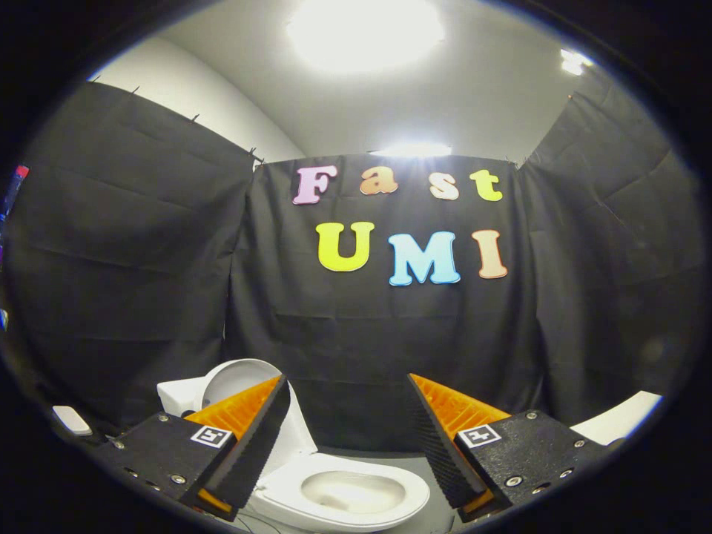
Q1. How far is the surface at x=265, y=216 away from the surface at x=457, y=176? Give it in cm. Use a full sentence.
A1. The real-world distance between the surface at x=265, y=216 and the surface at x=457, y=176 is approximately 130.5 centimeters.

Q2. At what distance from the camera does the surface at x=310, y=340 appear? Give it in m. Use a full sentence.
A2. The surface at x=310, y=340 lies at roughly 1.206 meters from the camera.

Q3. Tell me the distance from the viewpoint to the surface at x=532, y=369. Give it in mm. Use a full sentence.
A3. Seen from the camera, the surface at x=532, y=369 lies at a depth of 836 millimeters.

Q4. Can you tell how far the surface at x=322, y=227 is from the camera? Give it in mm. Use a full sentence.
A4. In camera coordinates, the surface at x=322, y=227 has a depth of 1415 millimeters.

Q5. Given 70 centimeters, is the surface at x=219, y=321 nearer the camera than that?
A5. No.

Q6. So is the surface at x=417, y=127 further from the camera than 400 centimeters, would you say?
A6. No.

